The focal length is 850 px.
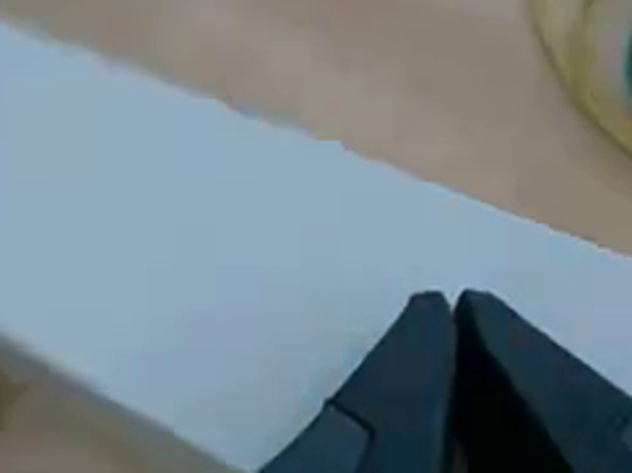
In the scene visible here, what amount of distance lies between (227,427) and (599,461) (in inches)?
1.96

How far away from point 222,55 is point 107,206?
0.336ft

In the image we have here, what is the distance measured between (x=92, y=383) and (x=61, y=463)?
0.211 feet

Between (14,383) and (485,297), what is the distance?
4.36 inches

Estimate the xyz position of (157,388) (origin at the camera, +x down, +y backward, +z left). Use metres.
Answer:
(0.019, -0.107, 0.019)

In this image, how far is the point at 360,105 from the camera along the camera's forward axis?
0.660ft

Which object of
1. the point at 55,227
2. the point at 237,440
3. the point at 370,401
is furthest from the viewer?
the point at 55,227

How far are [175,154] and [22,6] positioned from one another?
0.14 metres

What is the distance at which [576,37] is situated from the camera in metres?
0.20

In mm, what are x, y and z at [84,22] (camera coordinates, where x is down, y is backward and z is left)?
(-59, -234, 63)

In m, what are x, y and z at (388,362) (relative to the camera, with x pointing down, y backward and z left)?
(0.012, -0.083, -0.007)

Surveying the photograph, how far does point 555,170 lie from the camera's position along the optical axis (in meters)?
0.18

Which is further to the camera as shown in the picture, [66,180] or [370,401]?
[66,180]

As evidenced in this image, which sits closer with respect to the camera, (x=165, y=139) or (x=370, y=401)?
(x=370, y=401)

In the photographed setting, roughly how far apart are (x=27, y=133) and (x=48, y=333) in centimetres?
3.7

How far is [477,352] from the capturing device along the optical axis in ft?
0.30

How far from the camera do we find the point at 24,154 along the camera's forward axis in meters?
0.13

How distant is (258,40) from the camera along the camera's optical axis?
21.9 cm

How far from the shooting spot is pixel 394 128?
195mm

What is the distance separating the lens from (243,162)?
0.13 m

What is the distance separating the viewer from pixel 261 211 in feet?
0.40

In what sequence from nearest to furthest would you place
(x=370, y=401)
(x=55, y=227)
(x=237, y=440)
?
1. (x=370, y=401)
2. (x=237, y=440)
3. (x=55, y=227)

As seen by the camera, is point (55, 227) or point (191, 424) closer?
point (191, 424)
